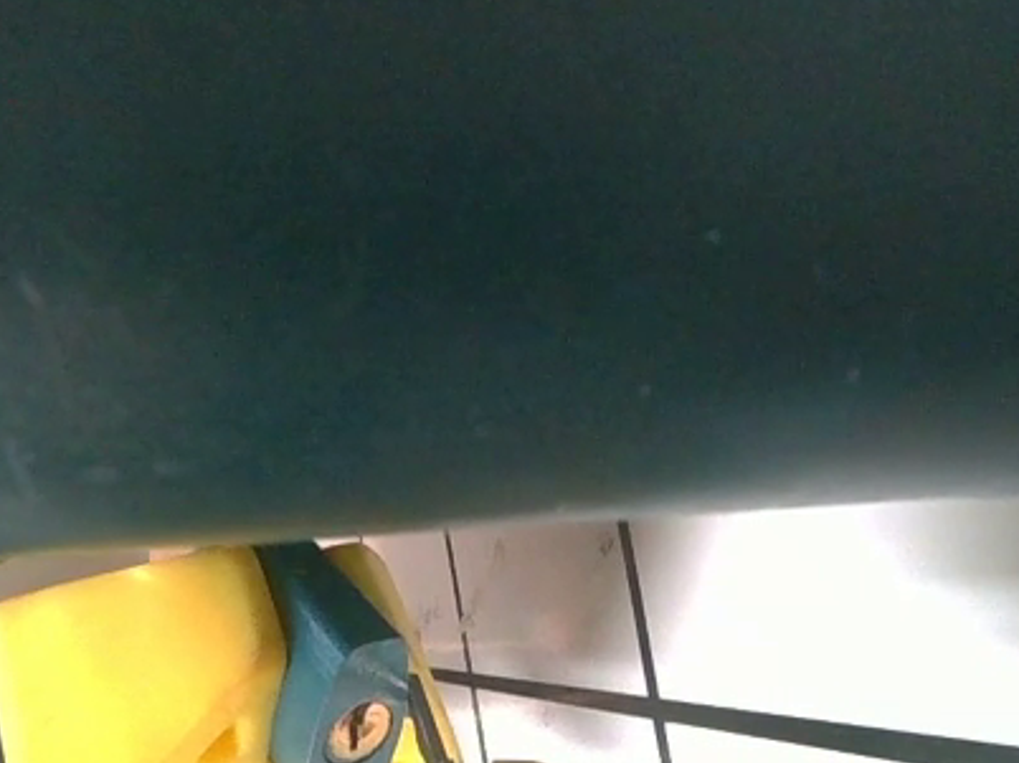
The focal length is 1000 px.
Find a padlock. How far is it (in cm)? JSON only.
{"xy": [330, 673], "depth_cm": 10.1}
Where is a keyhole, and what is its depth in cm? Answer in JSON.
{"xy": [363, 728], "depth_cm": 11.0}
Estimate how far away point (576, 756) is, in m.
0.21
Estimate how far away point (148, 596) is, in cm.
10.9
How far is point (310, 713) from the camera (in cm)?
10.4
